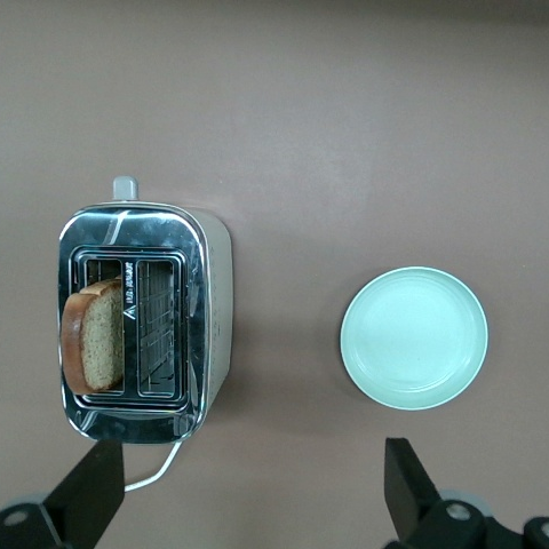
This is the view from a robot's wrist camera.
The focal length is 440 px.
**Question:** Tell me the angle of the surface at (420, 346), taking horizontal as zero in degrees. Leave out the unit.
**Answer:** 1

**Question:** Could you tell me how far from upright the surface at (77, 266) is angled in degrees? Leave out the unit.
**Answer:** 84

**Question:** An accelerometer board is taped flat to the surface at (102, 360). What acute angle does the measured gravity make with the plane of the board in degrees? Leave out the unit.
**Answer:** 12

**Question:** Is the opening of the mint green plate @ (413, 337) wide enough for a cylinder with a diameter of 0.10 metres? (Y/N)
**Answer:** Y

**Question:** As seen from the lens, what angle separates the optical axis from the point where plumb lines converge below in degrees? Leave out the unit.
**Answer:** 7

